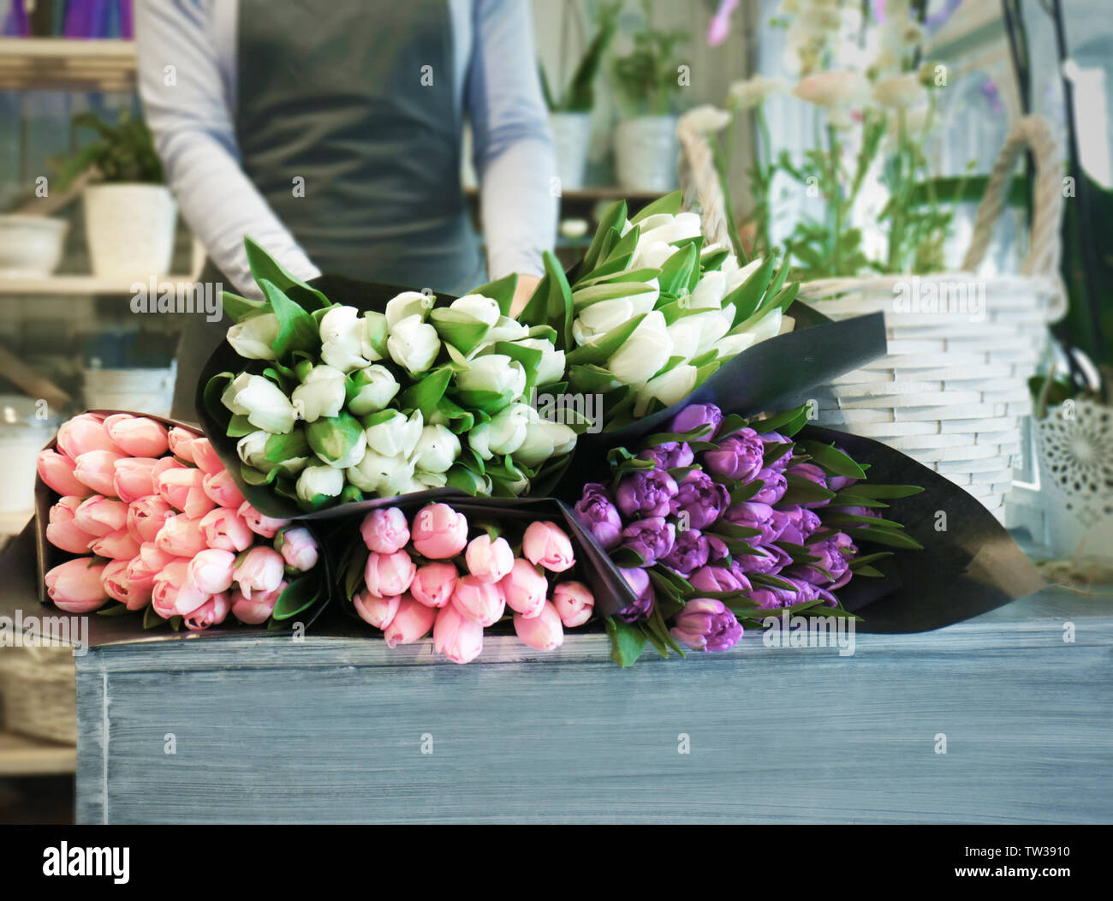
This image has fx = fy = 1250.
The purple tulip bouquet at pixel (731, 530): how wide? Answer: Just about 0.286 m.
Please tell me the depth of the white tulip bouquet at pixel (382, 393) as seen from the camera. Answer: 1.057 m or so.
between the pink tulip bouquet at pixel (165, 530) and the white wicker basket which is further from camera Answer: The white wicker basket sits farther back.
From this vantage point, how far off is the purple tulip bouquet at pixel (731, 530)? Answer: Looks like 1.139 m.
